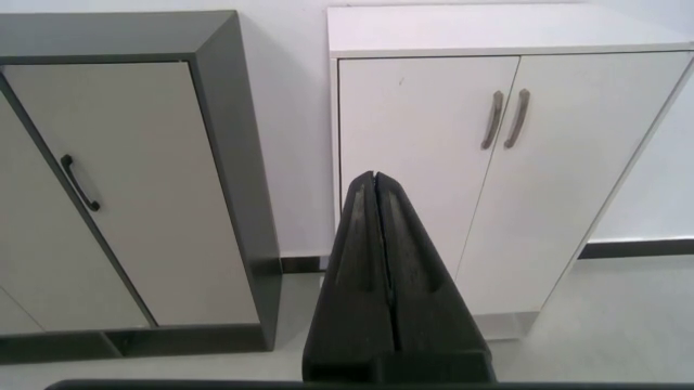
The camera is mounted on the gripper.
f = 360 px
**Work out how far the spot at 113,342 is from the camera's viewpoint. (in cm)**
88.1

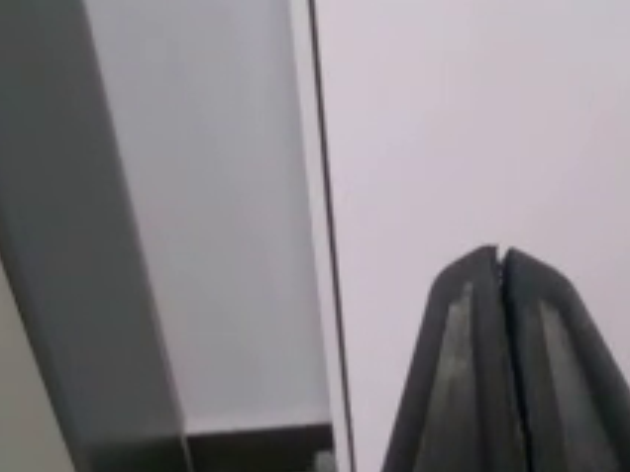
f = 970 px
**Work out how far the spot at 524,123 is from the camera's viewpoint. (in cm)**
53.2

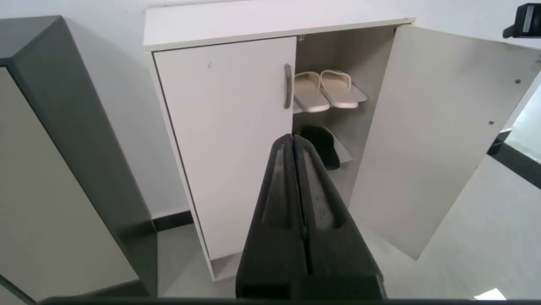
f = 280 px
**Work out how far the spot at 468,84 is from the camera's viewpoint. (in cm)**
49.0

